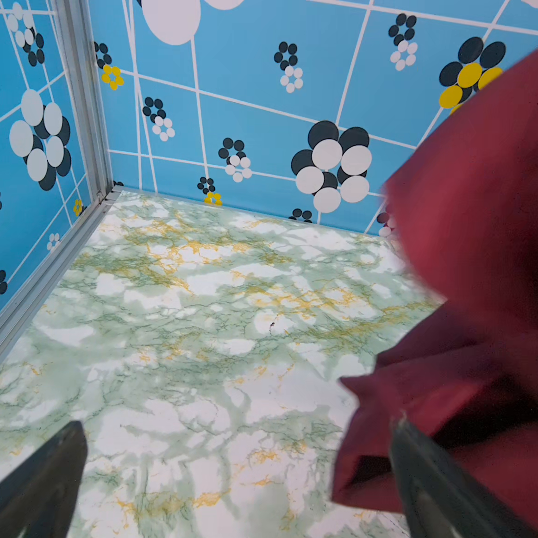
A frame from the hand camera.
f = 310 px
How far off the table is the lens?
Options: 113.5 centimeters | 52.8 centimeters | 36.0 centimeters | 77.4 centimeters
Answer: 36.0 centimeters
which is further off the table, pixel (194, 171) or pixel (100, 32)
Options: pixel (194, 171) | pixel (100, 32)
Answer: pixel (100, 32)
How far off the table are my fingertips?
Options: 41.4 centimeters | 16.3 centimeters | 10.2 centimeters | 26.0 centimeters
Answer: 26.0 centimeters
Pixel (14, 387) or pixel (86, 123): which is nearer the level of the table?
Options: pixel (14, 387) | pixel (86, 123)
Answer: pixel (14, 387)
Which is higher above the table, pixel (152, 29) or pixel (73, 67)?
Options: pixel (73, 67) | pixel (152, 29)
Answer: pixel (152, 29)
